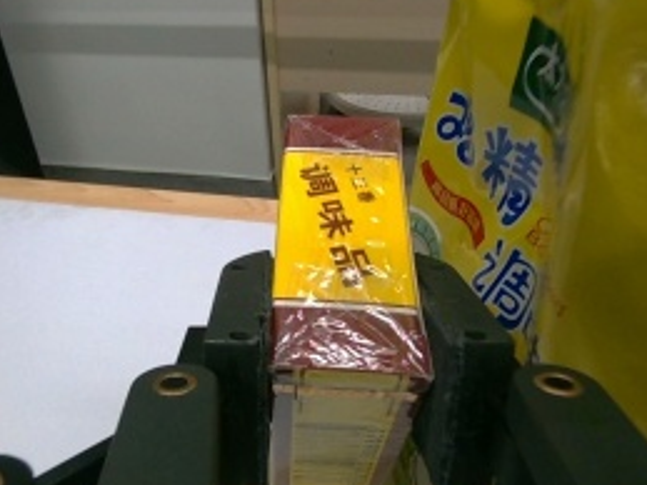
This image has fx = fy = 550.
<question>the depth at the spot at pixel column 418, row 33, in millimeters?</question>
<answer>Approximately 1255 millimeters</answer>
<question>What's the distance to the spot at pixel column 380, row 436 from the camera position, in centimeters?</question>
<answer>Approximately 9.0 centimeters</answer>
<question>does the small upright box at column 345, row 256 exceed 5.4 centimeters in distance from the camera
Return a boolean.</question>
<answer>True</answer>
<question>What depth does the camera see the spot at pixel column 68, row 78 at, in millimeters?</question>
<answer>Approximately 1399 millimeters</answer>
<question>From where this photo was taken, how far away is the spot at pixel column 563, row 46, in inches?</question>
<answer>Approximately 4.0 inches</answer>
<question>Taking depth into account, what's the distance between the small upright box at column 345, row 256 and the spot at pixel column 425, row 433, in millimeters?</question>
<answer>Approximately 31 millimeters</answer>
